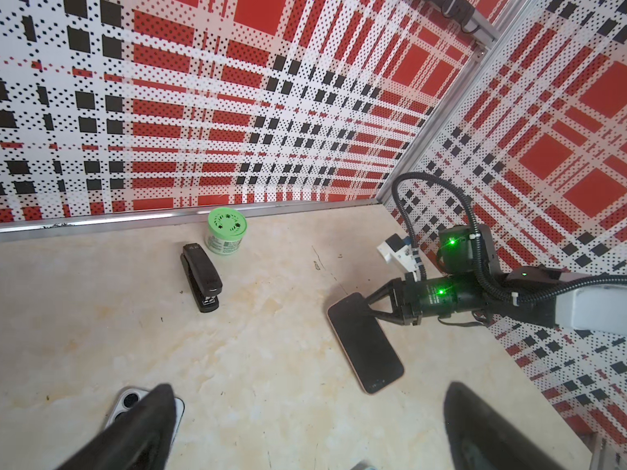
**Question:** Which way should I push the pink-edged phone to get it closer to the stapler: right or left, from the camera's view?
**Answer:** left

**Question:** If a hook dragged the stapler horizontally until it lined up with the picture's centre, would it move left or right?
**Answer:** right

